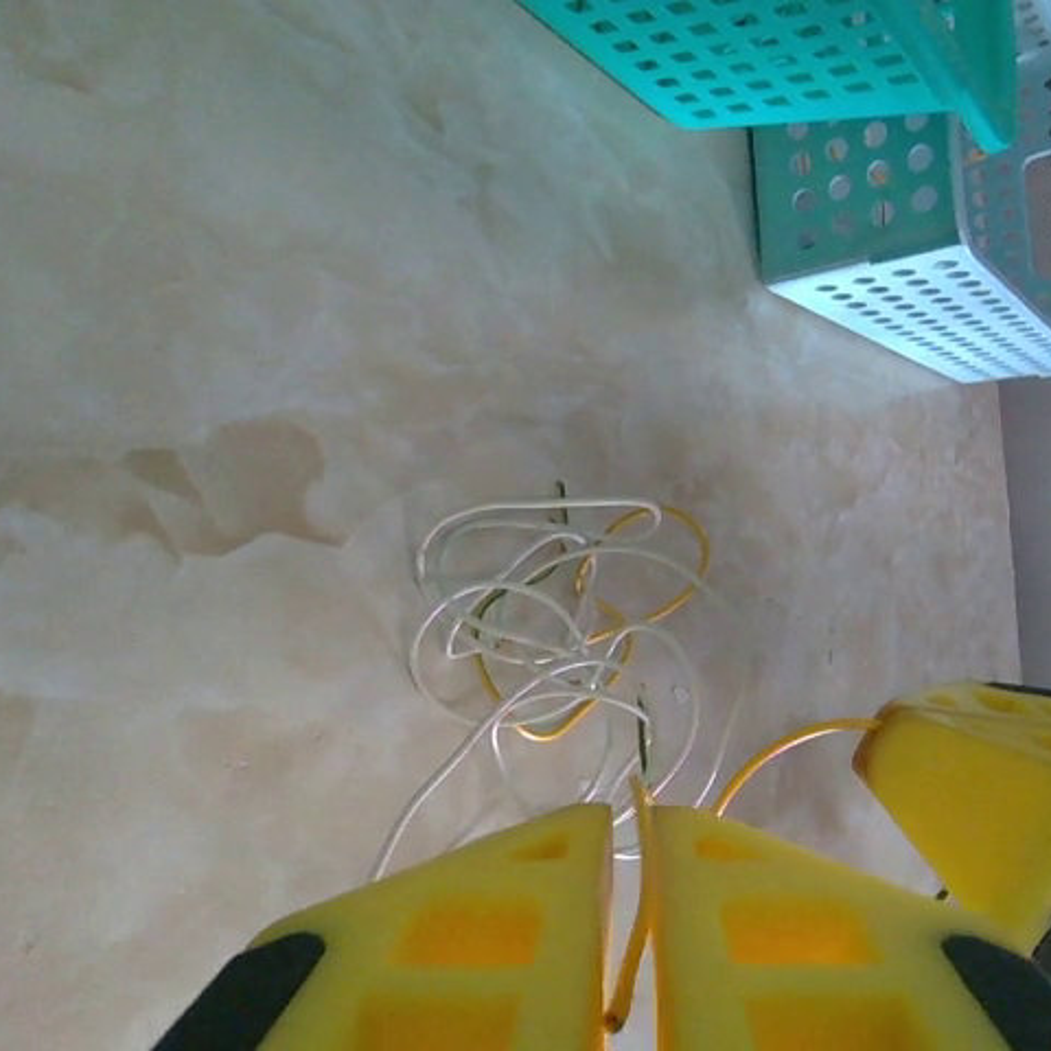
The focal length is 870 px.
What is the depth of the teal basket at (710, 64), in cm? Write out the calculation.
Physical size ≈ 12.6 cm
Opposite edges: (611, 75), (1014, 75)
Size in pixels = 1014 - 611 = 403 px
Distance from the camera = focal length · physical size / size in pixels = 870 · 12.6 / 403 = 27.2 cm
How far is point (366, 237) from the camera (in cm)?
19.7
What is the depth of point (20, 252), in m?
0.142
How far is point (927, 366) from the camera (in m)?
0.498
